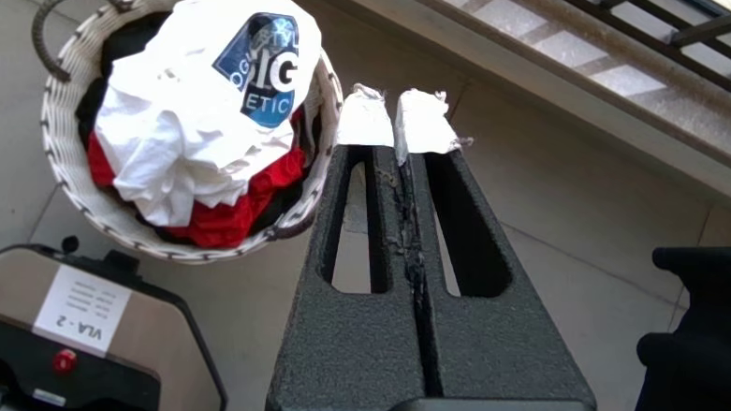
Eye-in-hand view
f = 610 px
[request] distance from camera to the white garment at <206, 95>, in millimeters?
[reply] about 683 mm
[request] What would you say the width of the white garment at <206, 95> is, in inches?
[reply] about 8.4 in
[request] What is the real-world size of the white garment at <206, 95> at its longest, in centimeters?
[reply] about 30.7 cm
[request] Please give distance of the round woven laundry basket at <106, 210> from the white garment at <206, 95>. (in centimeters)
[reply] about 26.2 cm
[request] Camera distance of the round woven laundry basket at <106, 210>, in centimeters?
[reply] about 82.1 cm
